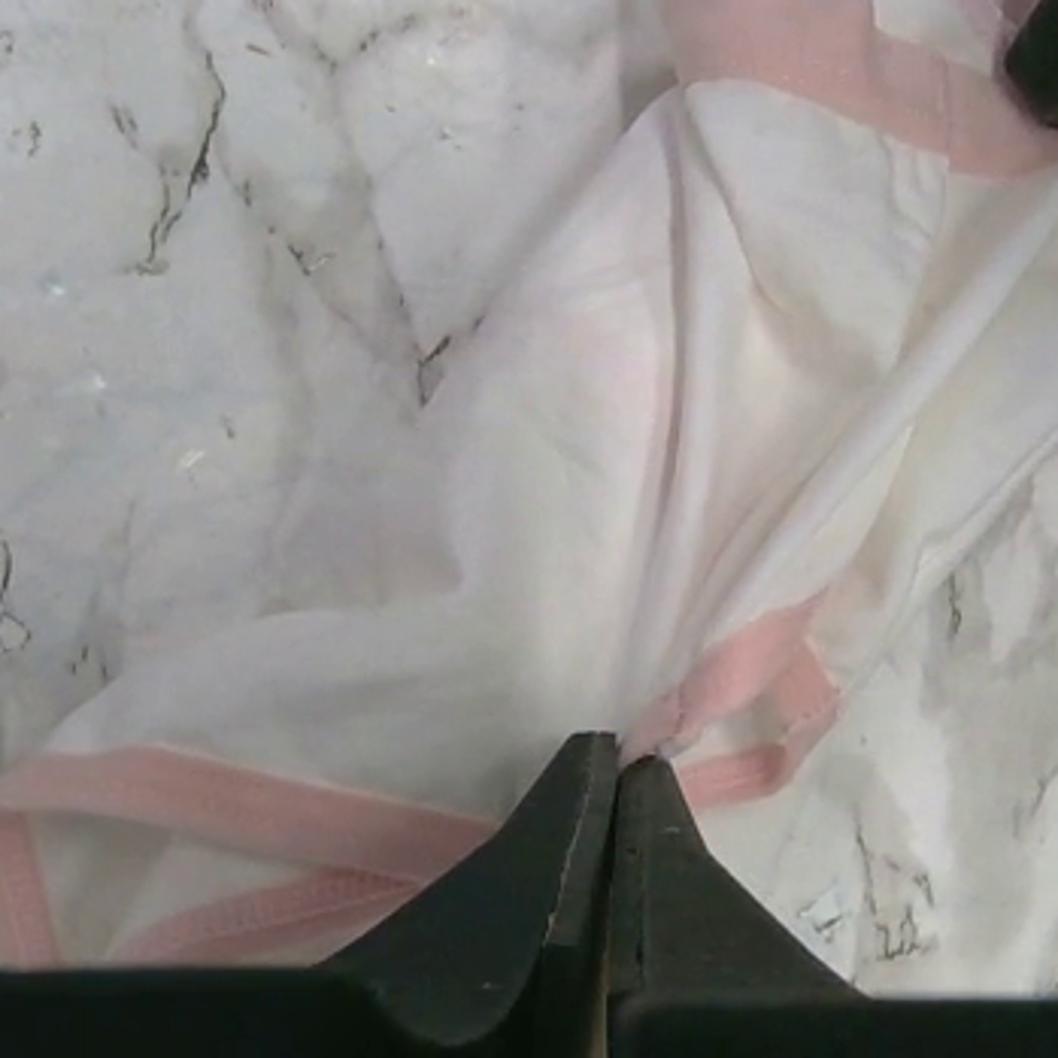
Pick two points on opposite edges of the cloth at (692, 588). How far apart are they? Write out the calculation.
Real span ≈ 6.8 cm
Edge pixels: (447, 380), (838, 712)
Span in the image = sqrt((838 - 447)^2 + (712 - 380)^2) = 513 px
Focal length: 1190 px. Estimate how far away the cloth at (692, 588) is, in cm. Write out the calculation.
Depth = focal length * real span / span in the image = 1190 * 6.8 / 513 = 15.8 cm
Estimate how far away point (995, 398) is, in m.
0.16
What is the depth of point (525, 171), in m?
0.17
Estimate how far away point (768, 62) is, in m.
0.15
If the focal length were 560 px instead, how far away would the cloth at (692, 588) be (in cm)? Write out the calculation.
Depth = focal length * real span / span in the image = 560 * 6.8 / 513 = 7.4 cm
